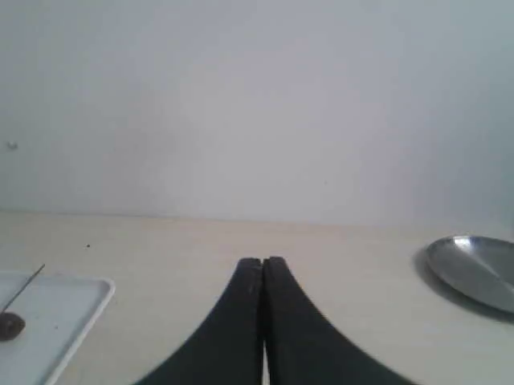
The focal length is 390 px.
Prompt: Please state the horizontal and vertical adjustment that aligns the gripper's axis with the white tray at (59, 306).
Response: 229 mm to the left, 235 mm down.

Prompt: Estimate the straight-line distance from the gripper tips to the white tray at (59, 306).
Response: 438 mm.

